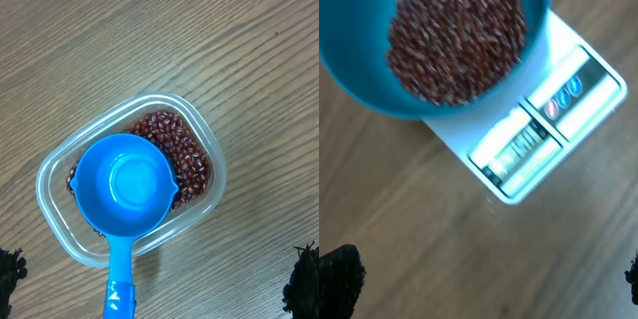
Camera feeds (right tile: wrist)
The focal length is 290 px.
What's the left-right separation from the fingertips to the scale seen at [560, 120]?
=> 50 mm right
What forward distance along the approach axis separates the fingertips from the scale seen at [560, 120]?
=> 174 mm
